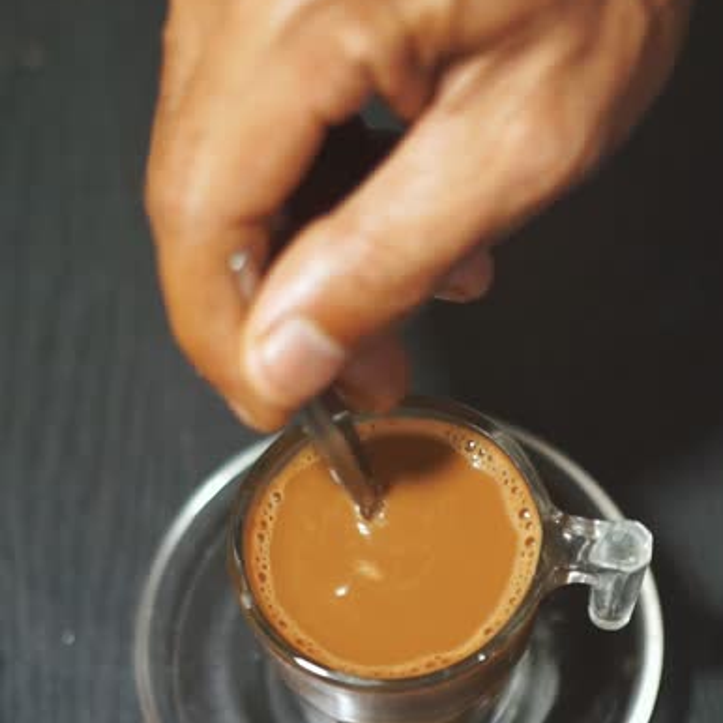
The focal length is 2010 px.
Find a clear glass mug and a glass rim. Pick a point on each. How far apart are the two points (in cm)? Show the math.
Clear glass mug: at (476, 677), depth ≈ 38.6 cm
Glass rim: at (375, 680), depth ≈ 37.6 cm
Offset in the image plane ≈ 1.9 cm
Depth offset = 38.6 - 37.6 = 1.0 cm
Distance = √(offset in the image plane² + depth offset²) = √(1.9² + 1.0²) = 2.1 cm
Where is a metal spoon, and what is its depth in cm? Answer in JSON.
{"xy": [341, 452], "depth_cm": 39.1}
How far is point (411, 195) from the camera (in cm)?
33.4
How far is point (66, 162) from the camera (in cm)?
50.6
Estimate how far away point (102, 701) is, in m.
0.424
